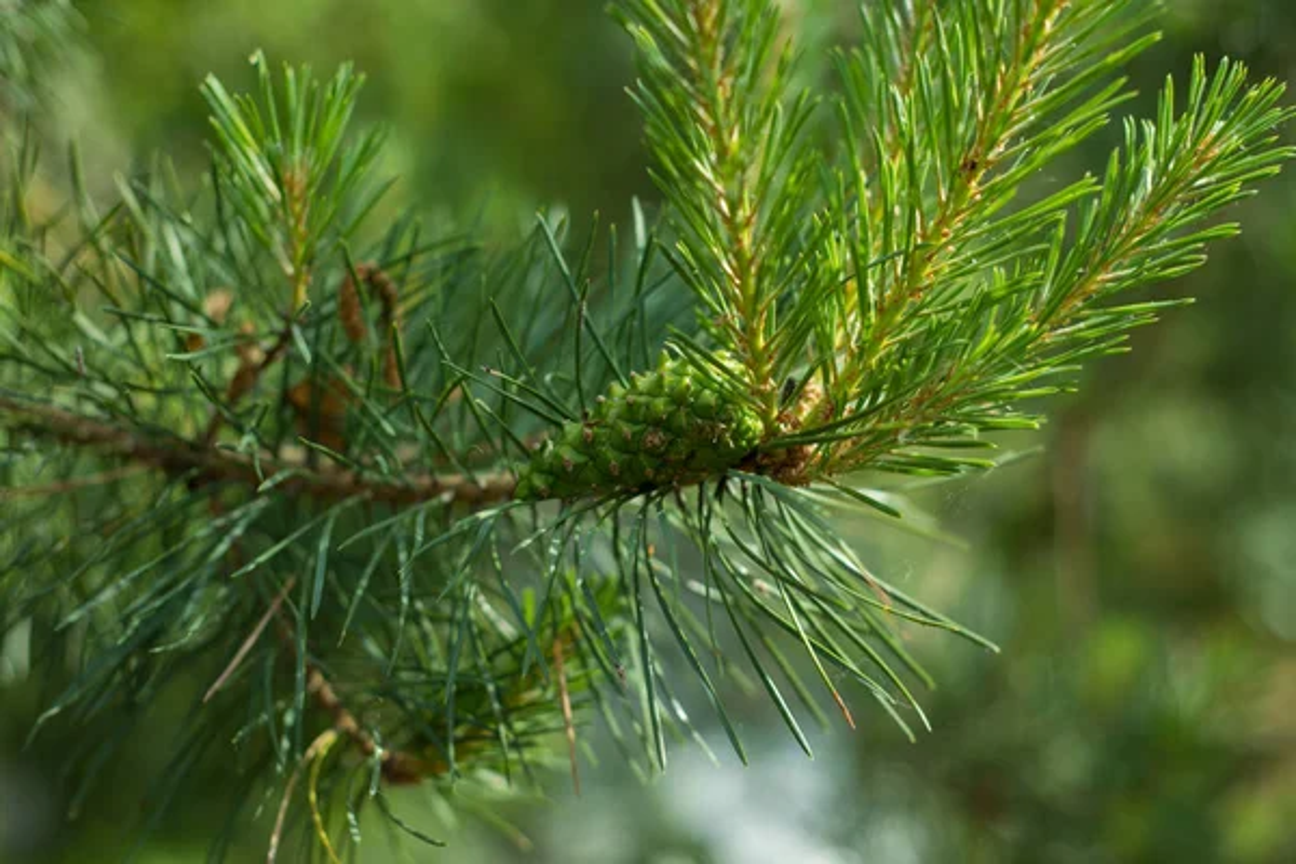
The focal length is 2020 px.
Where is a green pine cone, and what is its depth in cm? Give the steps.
Location: (644, 439)
Edges: (519, 478), (748, 407)
Span in the image = sqrt((748 - 519)^2 + (478 - 407)^2) = 240 px
Physical span ≈ 4.0 cm
Depth = focal length * physical span / span in the image = 2020 * 4.0 / 240 = 33.7 cm
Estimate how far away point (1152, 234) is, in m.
0.315
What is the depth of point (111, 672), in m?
0.399
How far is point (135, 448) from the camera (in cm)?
41.5
